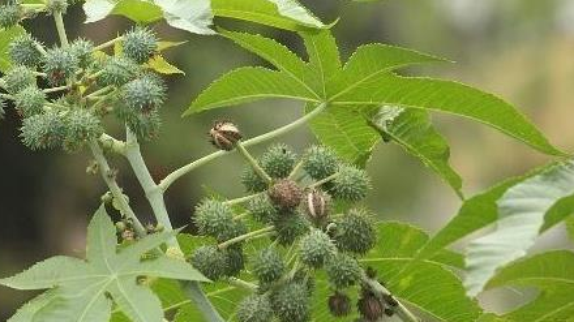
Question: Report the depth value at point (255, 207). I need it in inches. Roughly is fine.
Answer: approx. 43 inches

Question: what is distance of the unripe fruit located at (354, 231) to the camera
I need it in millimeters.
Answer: approx. 1095 millimeters

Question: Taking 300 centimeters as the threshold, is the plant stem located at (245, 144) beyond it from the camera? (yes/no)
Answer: no

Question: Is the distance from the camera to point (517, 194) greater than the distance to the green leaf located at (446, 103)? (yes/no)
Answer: no

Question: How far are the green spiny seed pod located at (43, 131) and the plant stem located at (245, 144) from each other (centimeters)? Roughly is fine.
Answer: approx. 10 centimeters

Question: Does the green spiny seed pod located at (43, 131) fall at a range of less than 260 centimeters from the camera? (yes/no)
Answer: yes

